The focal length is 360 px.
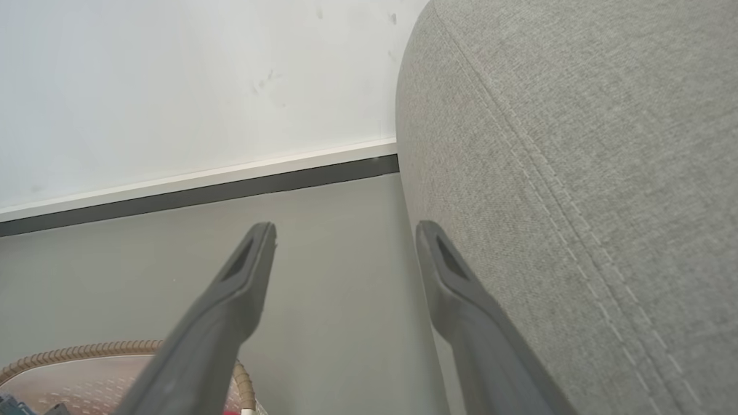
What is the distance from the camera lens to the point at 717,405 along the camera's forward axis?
7.2cm

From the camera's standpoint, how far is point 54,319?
526 millimetres

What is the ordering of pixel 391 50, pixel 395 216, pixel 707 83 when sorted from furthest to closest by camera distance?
pixel 395 216
pixel 391 50
pixel 707 83

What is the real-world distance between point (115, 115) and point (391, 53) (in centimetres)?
42.8

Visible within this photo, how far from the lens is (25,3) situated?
41.4 centimetres

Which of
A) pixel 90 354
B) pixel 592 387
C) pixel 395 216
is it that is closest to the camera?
pixel 592 387

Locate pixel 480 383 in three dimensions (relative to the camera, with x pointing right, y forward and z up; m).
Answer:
(0.021, 0.063, -0.032)

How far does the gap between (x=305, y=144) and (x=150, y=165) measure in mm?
274

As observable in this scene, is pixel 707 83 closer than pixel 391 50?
Yes

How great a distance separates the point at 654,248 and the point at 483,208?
69 millimetres

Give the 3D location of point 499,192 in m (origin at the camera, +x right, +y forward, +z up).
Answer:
(0.055, 0.150, 0.006)

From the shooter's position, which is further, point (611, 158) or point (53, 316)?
point (53, 316)

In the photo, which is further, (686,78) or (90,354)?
(90,354)

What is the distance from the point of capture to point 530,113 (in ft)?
0.498

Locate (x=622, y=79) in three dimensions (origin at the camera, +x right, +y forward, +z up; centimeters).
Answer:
(9.5, 13.3, 4.8)

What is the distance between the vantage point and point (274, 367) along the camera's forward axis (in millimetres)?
428

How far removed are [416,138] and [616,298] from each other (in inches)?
7.13

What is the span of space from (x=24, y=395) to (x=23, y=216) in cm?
48.8

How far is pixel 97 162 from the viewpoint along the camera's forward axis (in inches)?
22.87

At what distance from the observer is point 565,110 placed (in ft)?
0.459

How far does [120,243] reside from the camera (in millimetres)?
626

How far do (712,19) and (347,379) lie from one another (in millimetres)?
415

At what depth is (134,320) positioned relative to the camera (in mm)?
506
